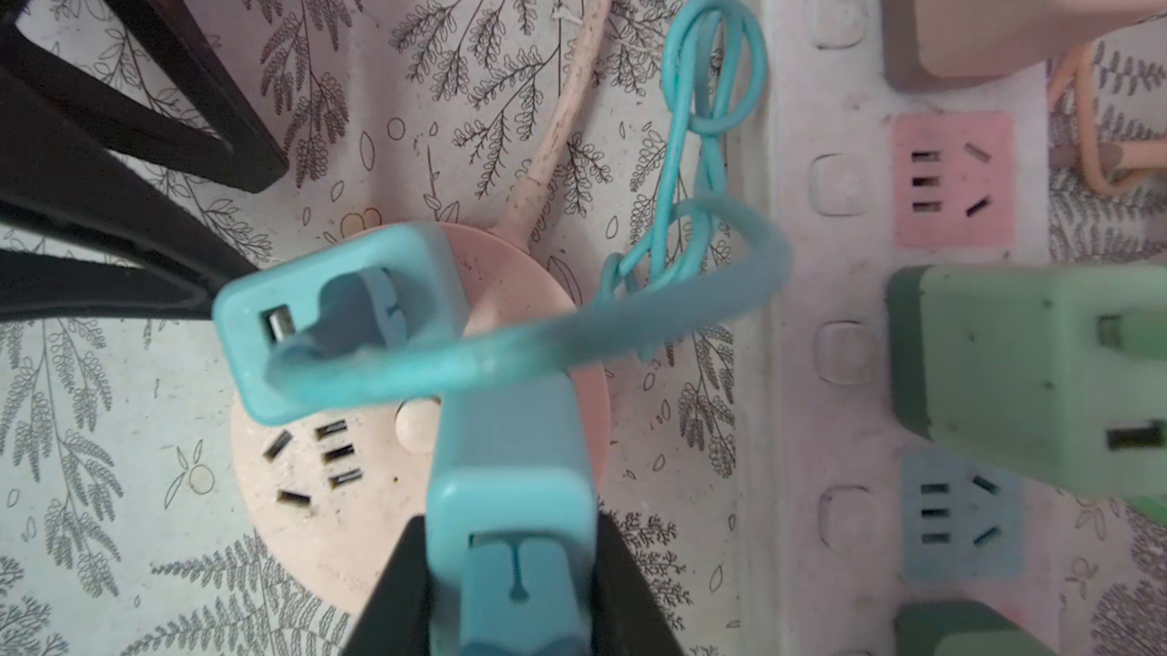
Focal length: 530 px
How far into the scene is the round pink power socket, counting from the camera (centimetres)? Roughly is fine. The depth is 13 cm.
